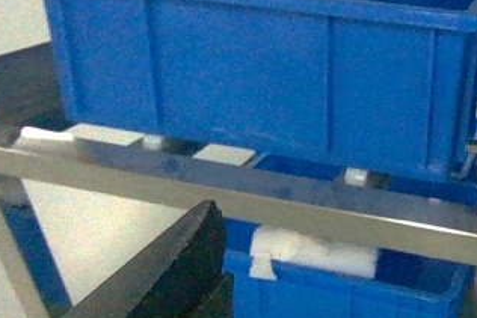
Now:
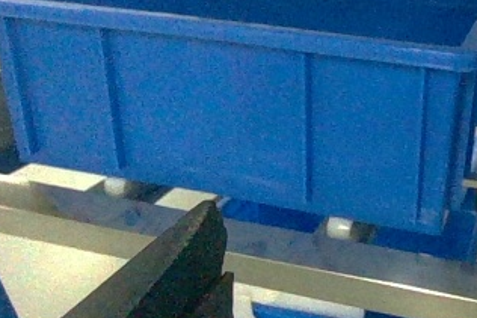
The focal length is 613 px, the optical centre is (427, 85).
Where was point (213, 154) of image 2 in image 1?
[243, 111]
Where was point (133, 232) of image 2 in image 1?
[171, 179]
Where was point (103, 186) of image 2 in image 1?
[142, 142]
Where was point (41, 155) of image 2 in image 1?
[86, 115]
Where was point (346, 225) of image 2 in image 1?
[362, 175]
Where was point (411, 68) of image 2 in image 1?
[422, 29]
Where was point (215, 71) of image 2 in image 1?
[246, 35]
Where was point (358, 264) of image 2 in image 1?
[373, 206]
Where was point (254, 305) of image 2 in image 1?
[273, 262]
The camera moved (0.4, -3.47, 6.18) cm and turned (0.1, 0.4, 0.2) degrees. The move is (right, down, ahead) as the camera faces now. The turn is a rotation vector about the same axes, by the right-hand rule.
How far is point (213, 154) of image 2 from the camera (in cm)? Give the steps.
Same point in image 1: (243, 111)
Lens distortion: small
With the camera's turn undone = (243, 111) rotated by (-0.1, -0.4, -0.2) degrees = (238, 113)
Disparity in y = 113 − 154 = -41 px
Pixels from centre = 113 − 85 = 28 px
Depth = (focal length × move down − pixels from centre × move ahead) ÷ disparity = (613 × (-3.47) − 28 × 6.18) ÷ (-41) = (-2127.11 − 173.04) ÷ (-41) = -2300.15 ÷ (-41) = 56.1 cm
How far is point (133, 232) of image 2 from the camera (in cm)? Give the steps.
Same point in image 1: (171, 179)
Lens distortion: small
With the camera's turn undone = (171, 179) rotated by (-0.1, -0.4, -0.2) degrees = (166, 181)
Disparity in y = 181 − 232 = -51 px
Pixels from centre = 181 − 85 = 96 px
Depth = (focal length × move down − pixels from centre × move ahead) ÷ disparity = (613 × (-3.47) − 96 × 6.18) ÷ (-51) = (-2127.11 − 593.28) ÷ (-51) = -2720.39 ÷ (-51) = 53.3 cm
